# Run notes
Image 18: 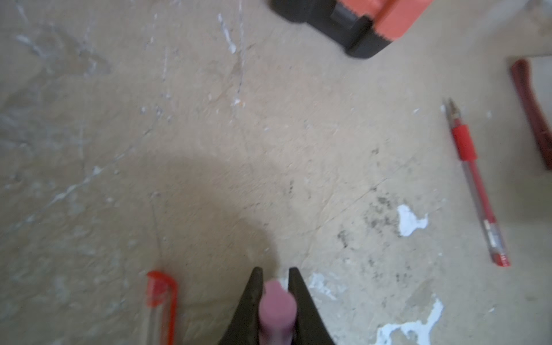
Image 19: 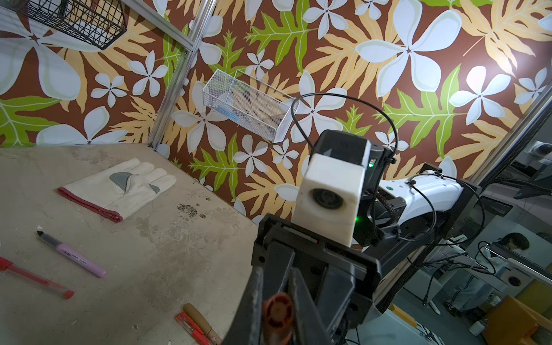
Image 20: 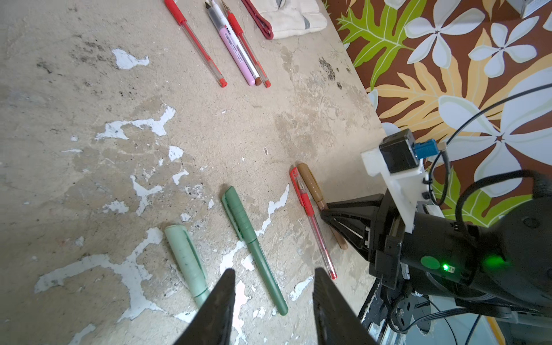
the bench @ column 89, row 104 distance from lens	6.4 in
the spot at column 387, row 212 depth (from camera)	8.6 in
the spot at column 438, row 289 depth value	12.4 in
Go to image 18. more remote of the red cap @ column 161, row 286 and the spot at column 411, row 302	The spot at column 411, row 302
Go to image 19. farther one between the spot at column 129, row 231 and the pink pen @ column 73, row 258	The spot at column 129, row 231
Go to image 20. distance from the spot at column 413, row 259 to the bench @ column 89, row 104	13.1 in
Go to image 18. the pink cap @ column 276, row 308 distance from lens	2.5 in
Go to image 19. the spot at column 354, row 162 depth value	4.3 in
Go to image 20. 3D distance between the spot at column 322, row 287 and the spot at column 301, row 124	10.7 in
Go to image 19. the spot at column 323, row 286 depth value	5.0 in
